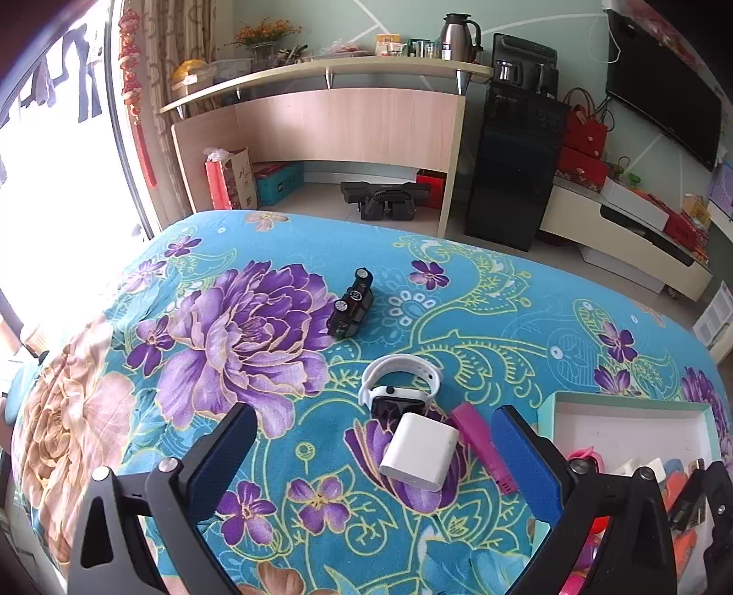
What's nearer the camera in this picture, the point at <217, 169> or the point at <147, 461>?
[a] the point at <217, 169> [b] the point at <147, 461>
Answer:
[b] the point at <147, 461>
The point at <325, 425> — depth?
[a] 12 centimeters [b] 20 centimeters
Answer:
[b] 20 centimeters
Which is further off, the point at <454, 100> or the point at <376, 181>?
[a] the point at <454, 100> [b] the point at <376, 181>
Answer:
[b] the point at <376, 181>
